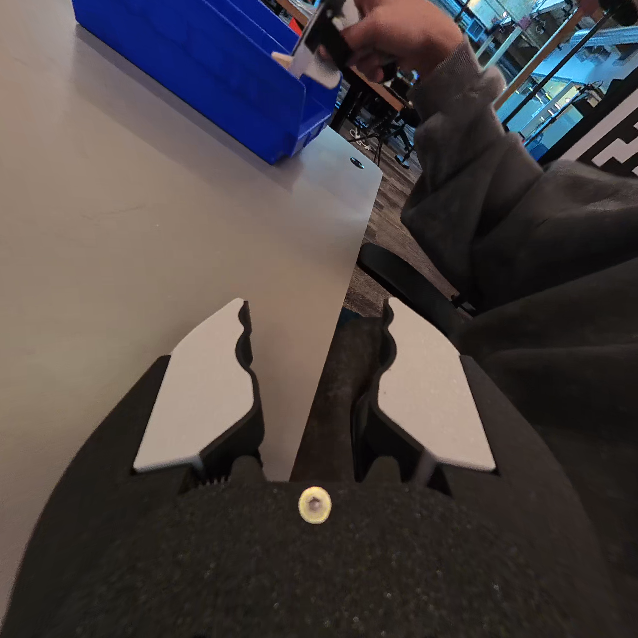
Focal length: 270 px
| dist the blue bin located at (207, 69) to the grey table located at (103, 224) (cm) | 24.2 |
| the blue bin located at (207, 69) depth from viewpoint (cm) | 30.5 |
| the spot at (72, 593) / the spot at (221, 380) distance (cm) | 4.7 |
| distance from camera to the grey table located at (103, 224) (cm) | 19.8 |
| the spot at (35, 351) or the spot at (630, 169) farther away | spot at (630, 169) |
| the spot at (35, 351) to the spot at (478, 153) straight line (cm) | 44.6 |
| the spot at (386, 226) depth (from camera) (cm) | 225.2 |
